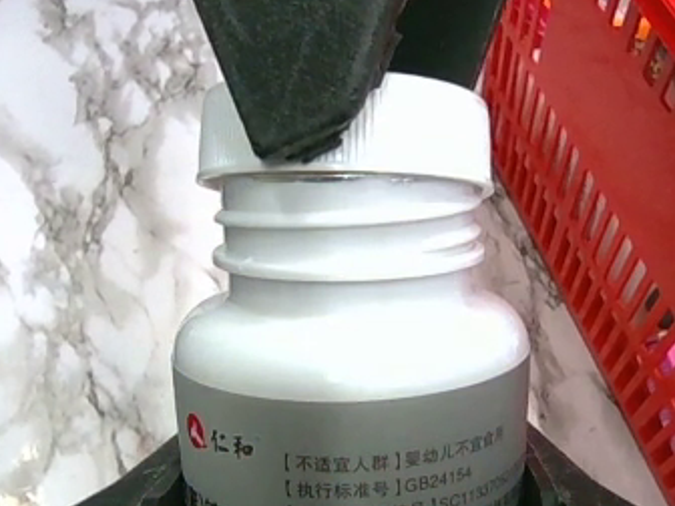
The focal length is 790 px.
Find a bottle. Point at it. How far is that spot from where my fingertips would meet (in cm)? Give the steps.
Where the fingertips would meet: pixel (362, 440), depth ≈ 14.9 cm
Bottle: pixel (352, 386), depth ≈ 9.1 cm
Ahead = object depth - fingertip depth = 9.1 - 14.9 = -5.8 cm
Right of the fingertips ≈ 0.1 cm
Down from the fingertips ≈ -1.4 cm
Straight-line distance = √(ahead² + right² + down²) = √((-5.8)² + 0.1² + (-1.4)²) = 6.0 cm
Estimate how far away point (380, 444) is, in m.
0.09
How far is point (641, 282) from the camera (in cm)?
39.8
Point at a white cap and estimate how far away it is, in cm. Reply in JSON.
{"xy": [418, 129], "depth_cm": 9.2}
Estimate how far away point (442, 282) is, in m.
0.10
